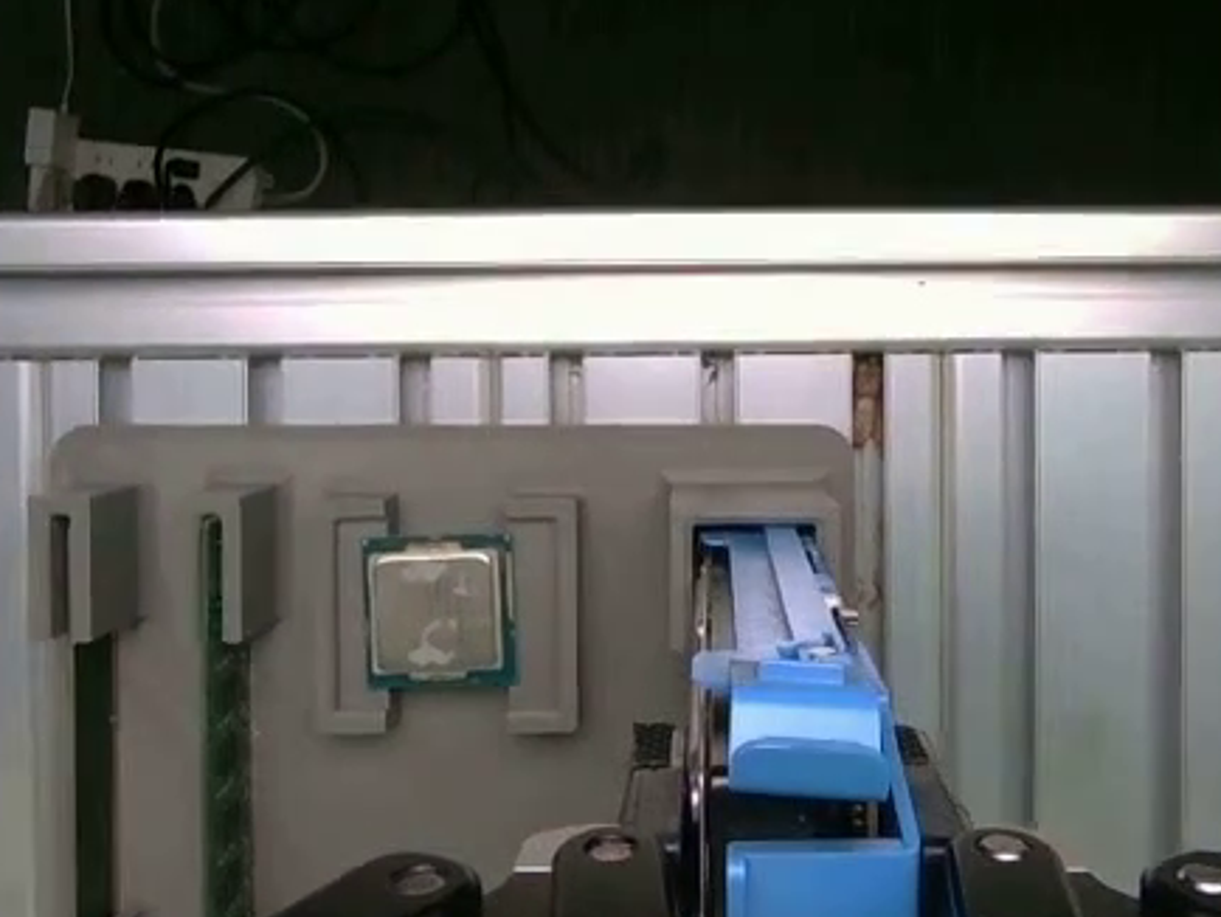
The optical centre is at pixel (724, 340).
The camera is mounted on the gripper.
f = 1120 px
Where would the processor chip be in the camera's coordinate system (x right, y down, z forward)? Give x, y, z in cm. -7.0, 6.8, 27.2
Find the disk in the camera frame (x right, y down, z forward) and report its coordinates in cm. 0.9, 4.8, 13.0
